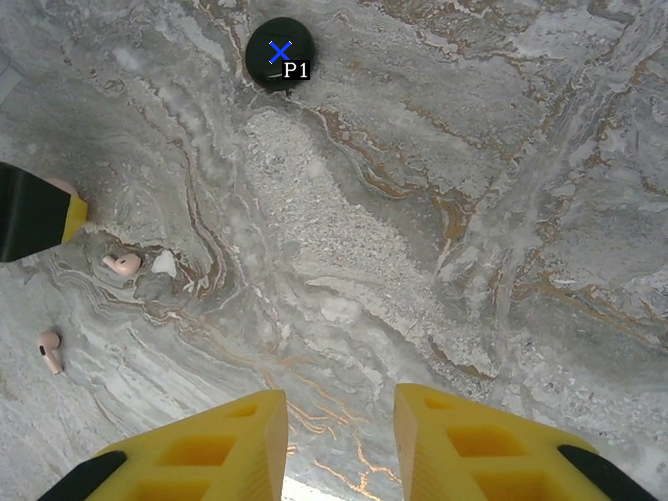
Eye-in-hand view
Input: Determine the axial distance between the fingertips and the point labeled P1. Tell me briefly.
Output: Roughly 9.0 inches.
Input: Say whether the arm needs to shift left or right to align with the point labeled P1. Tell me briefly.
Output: left
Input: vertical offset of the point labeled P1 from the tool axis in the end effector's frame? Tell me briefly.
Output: Just 3.0 inches up.
